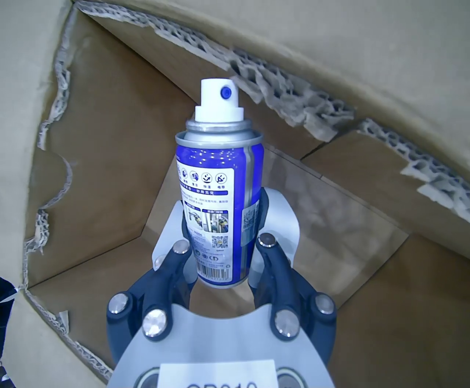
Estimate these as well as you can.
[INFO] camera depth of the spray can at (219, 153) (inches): 3
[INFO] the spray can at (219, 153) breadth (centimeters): 4
